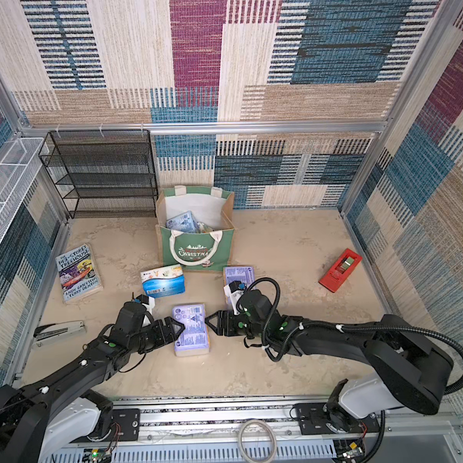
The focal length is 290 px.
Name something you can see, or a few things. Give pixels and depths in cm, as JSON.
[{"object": "colourful paperback book", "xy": [79, 277], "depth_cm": 100.7}, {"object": "black stapler", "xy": [62, 332], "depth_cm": 88.3}, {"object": "red tape dispenser", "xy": [345, 264], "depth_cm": 97.9}, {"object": "green burlap Christmas canvas bag", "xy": [195, 227], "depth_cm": 100.2}, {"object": "black wire mesh shelf", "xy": [95, 171], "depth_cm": 111.7}]
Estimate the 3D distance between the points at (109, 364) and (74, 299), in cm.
43.3
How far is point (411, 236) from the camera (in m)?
0.895
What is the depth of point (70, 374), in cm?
52.2
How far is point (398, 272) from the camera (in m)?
0.954
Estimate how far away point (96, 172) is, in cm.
111.7
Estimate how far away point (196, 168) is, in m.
1.117
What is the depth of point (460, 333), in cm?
73.6
